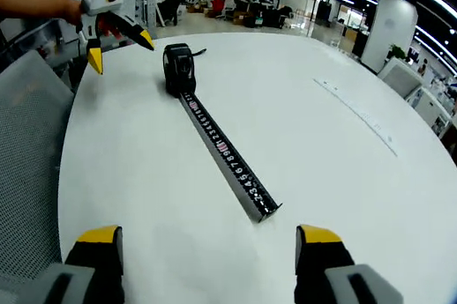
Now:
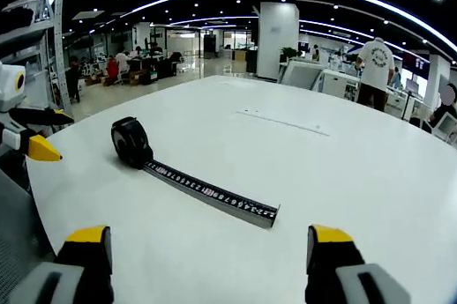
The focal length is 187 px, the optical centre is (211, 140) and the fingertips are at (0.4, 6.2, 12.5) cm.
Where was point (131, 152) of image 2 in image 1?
[173, 77]
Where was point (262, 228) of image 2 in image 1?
[249, 219]
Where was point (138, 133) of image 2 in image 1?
[183, 61]
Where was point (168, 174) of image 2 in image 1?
[197, 111]
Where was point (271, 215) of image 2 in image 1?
[266, 209]
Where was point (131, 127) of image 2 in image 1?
[178, 53]
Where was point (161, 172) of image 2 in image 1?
[192, 107]
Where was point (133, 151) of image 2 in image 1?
[175, 76]
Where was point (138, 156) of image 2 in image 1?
[179, 84]
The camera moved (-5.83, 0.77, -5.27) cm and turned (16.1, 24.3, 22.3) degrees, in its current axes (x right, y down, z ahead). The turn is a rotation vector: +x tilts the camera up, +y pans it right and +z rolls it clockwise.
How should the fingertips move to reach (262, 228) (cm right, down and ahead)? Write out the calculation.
In image 1: (249, 219)
Lens distortion: large, but it has little effect on this depth
Without the rotation = (249, 219) rotated by (-16.1, -24.3, -22.3) degrees = (212, 278)
Shift in x = 212 - 262 = -50 px
Pixels from centre = 212 - 211 = 1 px
Depth = (focal length * move right - pixels from centre * move ahead) / shift = (187 * (-5.83) - 1 * (-5.27)) / (-50) = (-1090.21 - (-5.27)) / (-50) = -1084.94 / (-50) = 21.7 cm
Right of the camera ~ 6.6 cm
Down from the camera ~ 11.5 cm
From the fingertips = (right, down, depth) - fingertips = (6.6, 11.5, 21.7) - (0.4, 6.2, 12.5) = (6.2, 5.3, 9.2) cm
Would closing now pinch that exact spot? no
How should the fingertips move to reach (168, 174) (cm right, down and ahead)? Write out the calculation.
In image 1: (197, 111)
Lens distortion: small
Without the rotation = (197, 111) rotated by (-16.1, -24.3, -22.3) degrees = (110, 189)
Shift in x = 110 - 168 = -58 px
Pixels from centre = 110 - 211 = -101 px
Depth = (focal length * move right - pixels from centre * move ahead) / shift = (187 * (-5.83) - (-101) * (-5.27)) / (-58) = (-1090.21 - 532.27) / (-58) = -1622.48 / (-58) = 28.0 cm
Right of the camera ~ -6.6 cm
Down from the camera ~ 5.1 cm
From the fingertips = (right, down, depth) - fingertips = (-6.6, 5.1, 28.0) - (0.4, 6.2, 12.5) = (-7.0, -1.1, 15.5) cm
Would closing now pinch that exact spot? no
